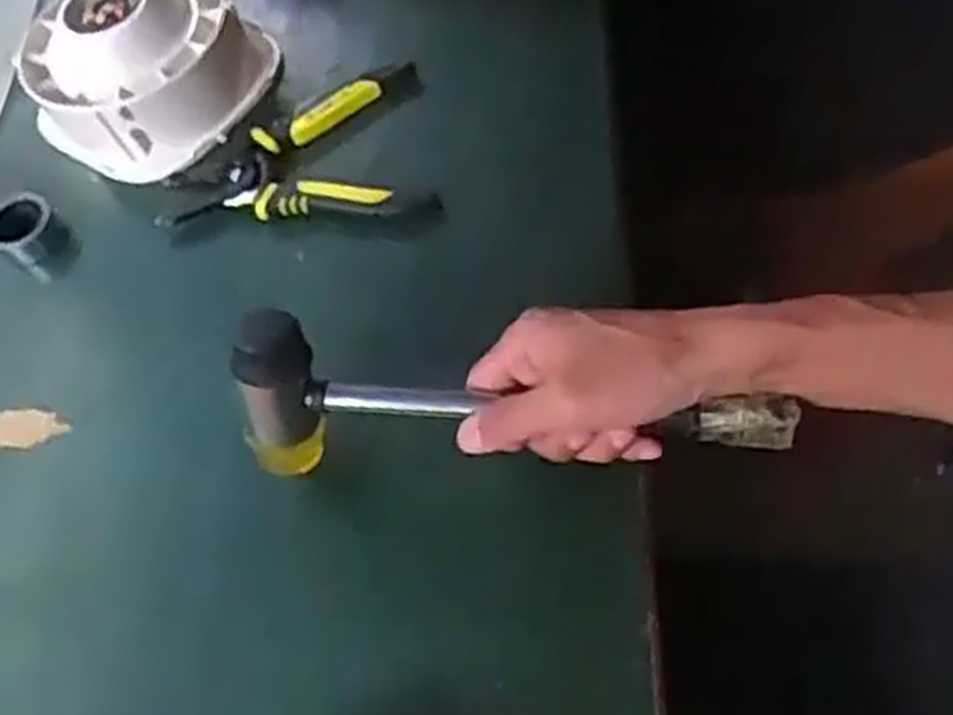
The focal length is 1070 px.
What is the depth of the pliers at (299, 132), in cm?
61.4
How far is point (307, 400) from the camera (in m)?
0.47
